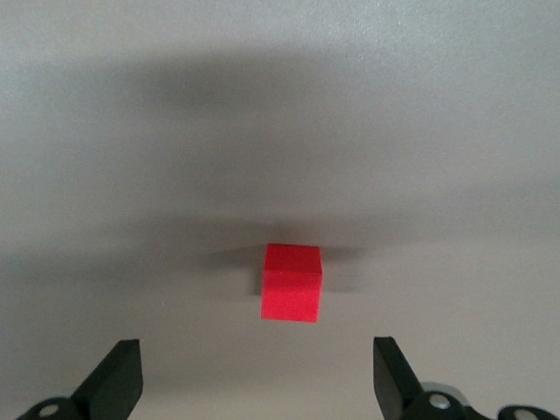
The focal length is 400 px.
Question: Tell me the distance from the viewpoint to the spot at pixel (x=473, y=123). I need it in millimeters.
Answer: approx. 229 millimeters

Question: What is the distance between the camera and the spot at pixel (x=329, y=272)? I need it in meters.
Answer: approx. 0.270 meters

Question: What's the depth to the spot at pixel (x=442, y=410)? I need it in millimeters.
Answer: approx. 101 millimeters

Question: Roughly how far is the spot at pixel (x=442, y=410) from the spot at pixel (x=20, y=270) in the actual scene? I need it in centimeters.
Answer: approx. 28.4 centimeters

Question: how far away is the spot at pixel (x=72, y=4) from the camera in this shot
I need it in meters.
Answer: approx. 0.212 meters

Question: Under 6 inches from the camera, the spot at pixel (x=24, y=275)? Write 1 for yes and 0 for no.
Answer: 0

